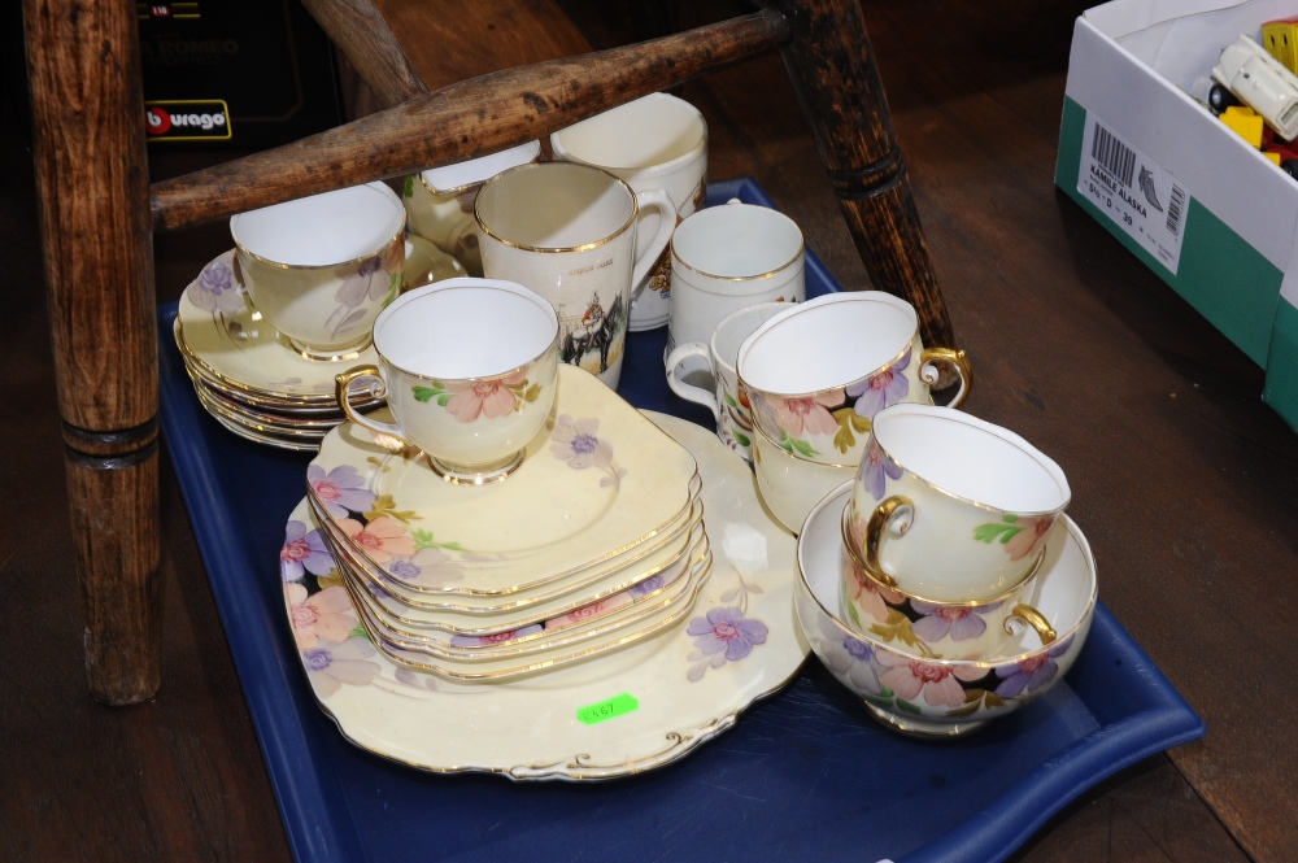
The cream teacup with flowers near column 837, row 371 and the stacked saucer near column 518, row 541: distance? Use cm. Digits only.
17.1
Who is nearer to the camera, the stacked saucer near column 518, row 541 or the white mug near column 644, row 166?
stacked saucer
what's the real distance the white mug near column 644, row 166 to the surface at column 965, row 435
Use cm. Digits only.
24.7
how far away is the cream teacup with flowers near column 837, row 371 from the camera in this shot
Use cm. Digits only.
90.1
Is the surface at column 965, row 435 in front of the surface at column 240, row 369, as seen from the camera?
yes
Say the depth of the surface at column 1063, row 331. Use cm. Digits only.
103.4
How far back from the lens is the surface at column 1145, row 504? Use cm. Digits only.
92.8
